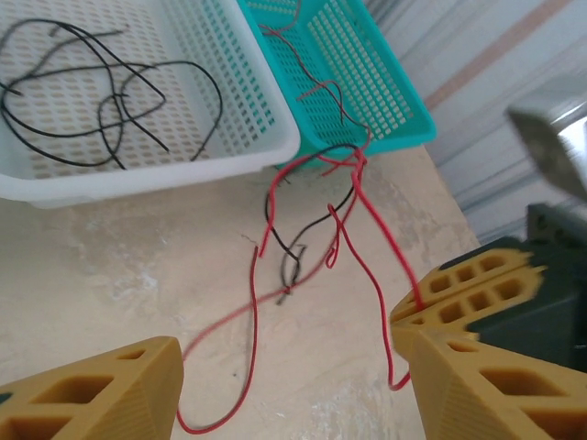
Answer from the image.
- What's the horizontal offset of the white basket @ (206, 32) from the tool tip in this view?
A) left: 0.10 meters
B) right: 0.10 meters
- A
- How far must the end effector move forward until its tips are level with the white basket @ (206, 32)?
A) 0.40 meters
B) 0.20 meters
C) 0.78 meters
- A
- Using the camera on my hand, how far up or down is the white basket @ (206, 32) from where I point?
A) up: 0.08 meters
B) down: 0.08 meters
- A
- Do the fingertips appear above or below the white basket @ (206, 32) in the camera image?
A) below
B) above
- A
